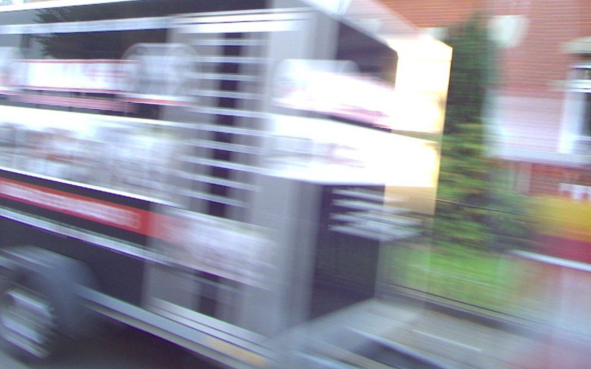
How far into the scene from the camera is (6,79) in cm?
411

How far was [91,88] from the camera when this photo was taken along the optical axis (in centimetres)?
352

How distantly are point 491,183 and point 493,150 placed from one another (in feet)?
7.87

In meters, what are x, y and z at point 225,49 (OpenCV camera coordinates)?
(-0.37, -0.70, 2.85)

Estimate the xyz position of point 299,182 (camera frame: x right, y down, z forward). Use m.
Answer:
(0.02, -0.01, 2.66)

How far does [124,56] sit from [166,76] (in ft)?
1.27

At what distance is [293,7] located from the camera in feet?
8.45

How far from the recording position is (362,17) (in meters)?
2.94

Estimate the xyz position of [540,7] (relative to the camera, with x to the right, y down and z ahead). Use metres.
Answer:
(1.09, -0.76, 2.29)

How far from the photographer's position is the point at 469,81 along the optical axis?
9.15m

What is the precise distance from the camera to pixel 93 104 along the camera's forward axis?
11.4 feet

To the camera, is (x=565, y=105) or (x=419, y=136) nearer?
(x=419, y=136)

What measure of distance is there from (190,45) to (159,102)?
1.30 feet

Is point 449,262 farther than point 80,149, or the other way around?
point 449,262

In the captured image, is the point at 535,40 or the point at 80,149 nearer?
the point at 535,40

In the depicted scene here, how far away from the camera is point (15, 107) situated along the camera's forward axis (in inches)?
154

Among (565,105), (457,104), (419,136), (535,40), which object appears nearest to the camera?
(535,40)

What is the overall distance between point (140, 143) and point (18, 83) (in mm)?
1390

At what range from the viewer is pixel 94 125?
3.48 meters

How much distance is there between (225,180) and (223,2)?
35.4 inches

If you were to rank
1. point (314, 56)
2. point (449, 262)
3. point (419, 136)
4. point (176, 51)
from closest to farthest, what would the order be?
1. point (314, 56)
2. point (176, 51)
3. point (419, 136)
4. point (449, 262)

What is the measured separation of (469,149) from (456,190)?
2.79ft

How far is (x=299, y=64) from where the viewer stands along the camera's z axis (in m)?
2.53
